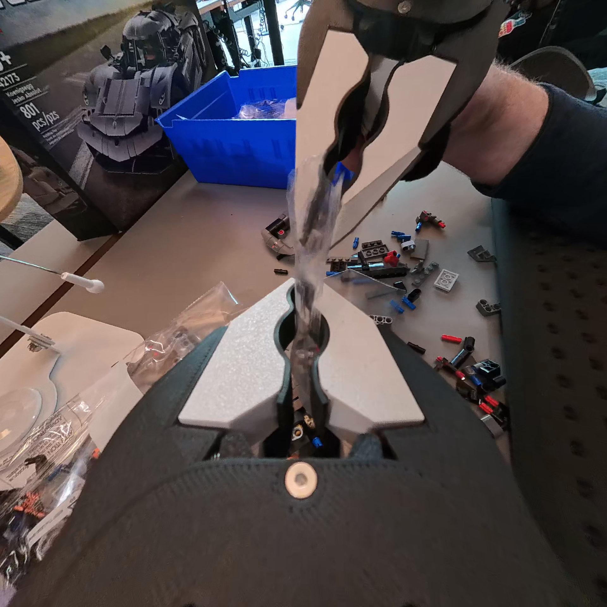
Tell me how far into the scene the point at (95,174) sits, measured from the camera. Report lengths in cm. Answer in JSON. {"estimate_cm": 35.2}
What is the depth value of the point at (399,365) (cm)? Answer in JSON. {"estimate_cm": 7.9}
Work out how far the point at (553,9) is from the camera's viewpoint. Report lengths in cm. Answer in JSON. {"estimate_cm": 109.9}
Tell me if the point at (162,408) is beyond 5cm from the camera. Answer in JSON. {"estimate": true}
